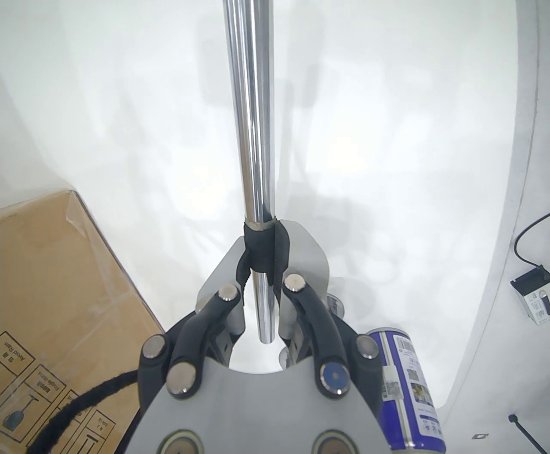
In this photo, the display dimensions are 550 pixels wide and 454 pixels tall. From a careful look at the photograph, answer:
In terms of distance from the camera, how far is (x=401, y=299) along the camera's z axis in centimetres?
17.1

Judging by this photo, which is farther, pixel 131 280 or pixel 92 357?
pixel 131 280

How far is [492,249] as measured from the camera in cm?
13.6

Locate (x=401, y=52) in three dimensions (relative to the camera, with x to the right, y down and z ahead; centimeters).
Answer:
(6.7, -8.7, 9.6)

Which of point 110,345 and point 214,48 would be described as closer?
point 214,48

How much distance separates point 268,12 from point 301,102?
56 millimetres

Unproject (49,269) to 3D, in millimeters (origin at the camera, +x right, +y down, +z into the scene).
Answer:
(-172, 34, 153)

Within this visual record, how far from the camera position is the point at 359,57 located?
10.0cm

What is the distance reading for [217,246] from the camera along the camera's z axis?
0.586ft

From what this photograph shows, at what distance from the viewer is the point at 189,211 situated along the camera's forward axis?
0.167 m

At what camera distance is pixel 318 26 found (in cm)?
9.7

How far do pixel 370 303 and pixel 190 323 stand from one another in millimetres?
161

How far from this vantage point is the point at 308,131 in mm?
122

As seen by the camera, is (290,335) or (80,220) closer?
(290,335)

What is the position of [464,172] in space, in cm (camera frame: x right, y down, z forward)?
(11.8, -3.2, 11.7)

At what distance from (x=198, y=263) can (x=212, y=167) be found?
0.305 ft

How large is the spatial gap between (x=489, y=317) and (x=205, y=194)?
0.857 feet

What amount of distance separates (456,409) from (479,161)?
329 mm

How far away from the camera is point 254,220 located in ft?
0.353

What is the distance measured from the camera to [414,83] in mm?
101

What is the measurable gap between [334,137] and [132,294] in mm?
248

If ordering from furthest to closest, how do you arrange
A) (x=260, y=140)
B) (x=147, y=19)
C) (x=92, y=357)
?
(x=92, y=357) → (x=147, y=19) → (x=260, y=140)

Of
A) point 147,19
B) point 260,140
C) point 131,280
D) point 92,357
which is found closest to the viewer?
point 260,140
